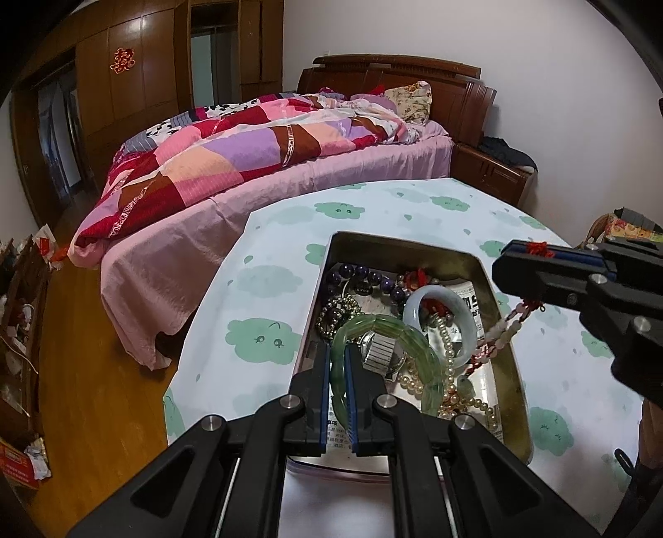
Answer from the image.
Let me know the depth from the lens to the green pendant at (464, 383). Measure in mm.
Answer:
The camera is 159 mm from the green pendant at (464, 383).
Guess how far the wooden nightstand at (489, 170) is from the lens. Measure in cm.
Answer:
Estimated at 121.6 cm.
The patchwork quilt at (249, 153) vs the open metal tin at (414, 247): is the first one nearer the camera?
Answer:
Nope.
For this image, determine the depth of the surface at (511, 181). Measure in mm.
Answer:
It's roughly 1131 mm from the lens.
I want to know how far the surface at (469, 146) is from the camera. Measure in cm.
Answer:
About 130.2 cm.
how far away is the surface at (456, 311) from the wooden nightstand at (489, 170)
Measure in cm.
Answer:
My estimate is 149.1 cm.
